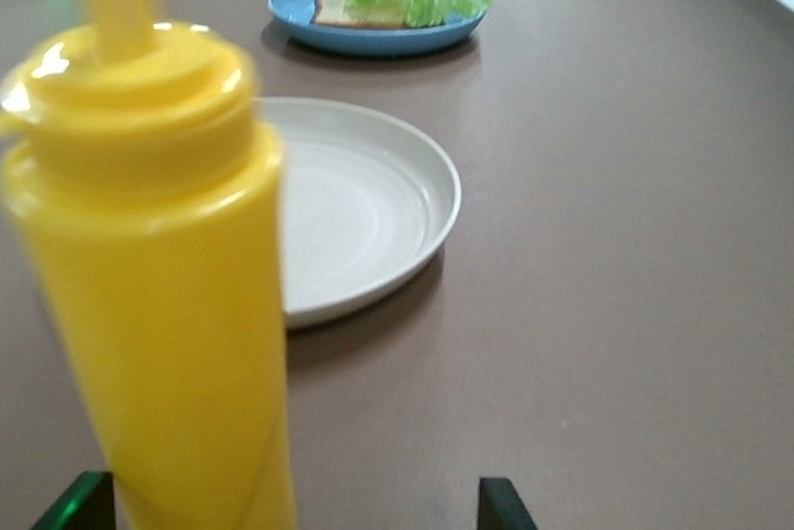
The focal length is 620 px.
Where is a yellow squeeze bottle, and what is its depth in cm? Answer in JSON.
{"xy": [137, 183], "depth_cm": 9.0}
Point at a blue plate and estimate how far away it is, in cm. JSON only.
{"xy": [294, 2], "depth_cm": 57.4}
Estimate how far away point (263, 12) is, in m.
0.61
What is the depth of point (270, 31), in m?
0.57
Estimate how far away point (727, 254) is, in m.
0.30
